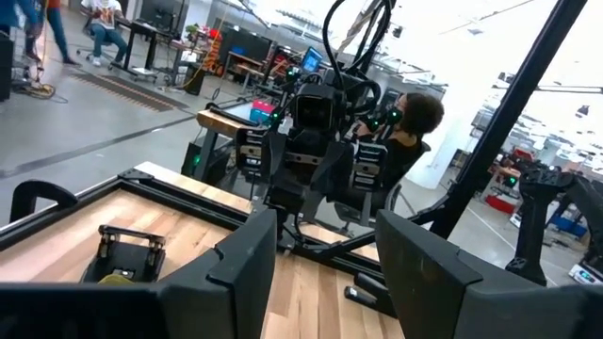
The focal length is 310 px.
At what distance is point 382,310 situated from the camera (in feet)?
2.11

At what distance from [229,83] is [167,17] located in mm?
1379

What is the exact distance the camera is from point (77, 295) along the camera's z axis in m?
0.04

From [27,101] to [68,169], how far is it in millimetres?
1483

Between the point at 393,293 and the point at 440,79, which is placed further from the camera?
the point at 440,79

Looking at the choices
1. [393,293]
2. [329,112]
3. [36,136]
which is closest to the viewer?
[393,293]

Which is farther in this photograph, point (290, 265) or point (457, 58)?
point (457, 58)

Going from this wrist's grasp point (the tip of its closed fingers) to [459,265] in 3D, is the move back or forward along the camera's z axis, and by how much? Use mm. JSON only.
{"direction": "back", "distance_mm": 43}

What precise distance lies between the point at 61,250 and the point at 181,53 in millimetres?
5274

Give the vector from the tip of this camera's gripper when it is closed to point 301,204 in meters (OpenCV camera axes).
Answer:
(-0.015, 0.056, 0.587)

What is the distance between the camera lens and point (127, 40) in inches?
197.06

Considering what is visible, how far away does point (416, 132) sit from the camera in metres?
1.71

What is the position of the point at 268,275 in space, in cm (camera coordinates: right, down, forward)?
(-1.0, 3.1, 9.2)

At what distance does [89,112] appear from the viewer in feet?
10.93

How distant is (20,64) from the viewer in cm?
318.0

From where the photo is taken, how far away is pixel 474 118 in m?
4.77

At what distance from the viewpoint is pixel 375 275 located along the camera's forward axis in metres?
0.73

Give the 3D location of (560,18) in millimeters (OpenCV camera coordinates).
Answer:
(473, -283, 556)

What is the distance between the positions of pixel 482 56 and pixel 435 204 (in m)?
4.88

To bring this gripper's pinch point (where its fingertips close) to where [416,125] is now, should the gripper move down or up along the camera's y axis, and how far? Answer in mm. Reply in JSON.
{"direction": "up", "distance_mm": 275}

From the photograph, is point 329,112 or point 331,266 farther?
point 331,266

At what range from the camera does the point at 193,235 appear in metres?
0.65

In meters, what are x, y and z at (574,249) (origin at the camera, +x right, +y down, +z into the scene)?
(4.346, 1.239, 4.838)

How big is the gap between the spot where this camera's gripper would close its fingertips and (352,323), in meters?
0.55

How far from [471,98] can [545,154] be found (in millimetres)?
1412

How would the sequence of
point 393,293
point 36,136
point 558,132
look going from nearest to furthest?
point 393,293
point 36,136
point 558,132

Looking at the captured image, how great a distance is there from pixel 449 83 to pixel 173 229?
5135 millimetres
